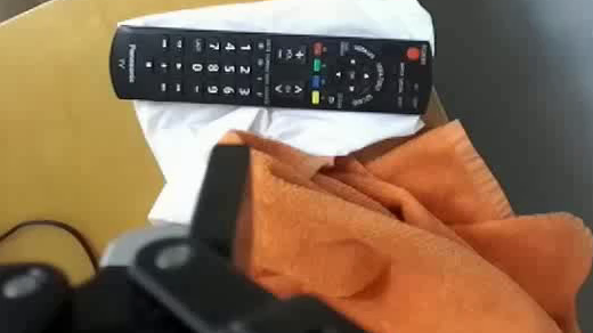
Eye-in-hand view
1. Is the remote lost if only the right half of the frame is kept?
yes
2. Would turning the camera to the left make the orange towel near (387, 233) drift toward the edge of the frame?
yes
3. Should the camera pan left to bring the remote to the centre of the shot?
yes
